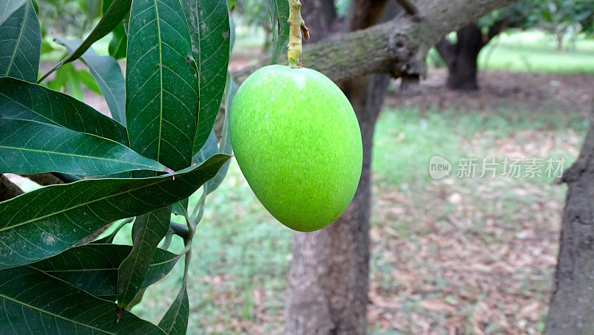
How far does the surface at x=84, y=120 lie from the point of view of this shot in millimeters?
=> 481 millimetres
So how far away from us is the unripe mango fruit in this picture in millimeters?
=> 476 millimetres
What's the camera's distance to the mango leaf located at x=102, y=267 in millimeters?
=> 492 millimetres
